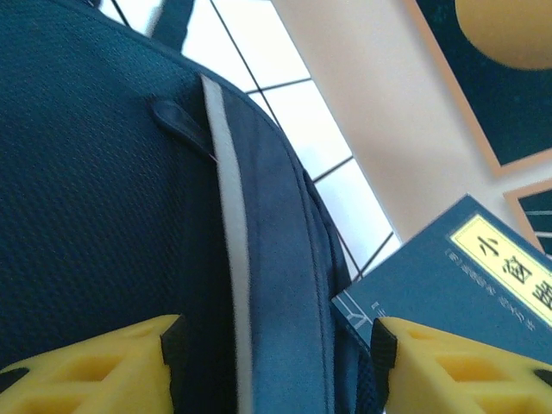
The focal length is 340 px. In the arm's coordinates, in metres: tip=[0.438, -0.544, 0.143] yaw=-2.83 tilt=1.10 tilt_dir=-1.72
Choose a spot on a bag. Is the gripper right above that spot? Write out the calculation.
Bag: pixel (156, 197)
Spot straight below the gripper: (217, 341)
Gap right in the image ≈ -0.030 m
Gap up in the image ≈ 0.045 m
Image right, in the arm's axes = (cos(yaw), sin(yaw)) = (cos(-2.83), sin(-2.83)) = (-0.952, -0.307)
Image up, in the arm's axes = (-sin(yaw), cos(yaw)) = (0.307, -0.952)
Move = gap right × image right + gap up × image up = -0.030 × (-0.952, -0.307) + 0.045 × (0.307, -0.952) = (0.042, -0.034) m
New position = tip + move = (0.438, -0.544) + (0.042, -0.034) = (0.480, -0.578) m
Length of the move = √(0.042² + (-0.034)²) = 0.054 m
Lined up (within 0.02 m)? 0.054 ≥ 0.02, so no
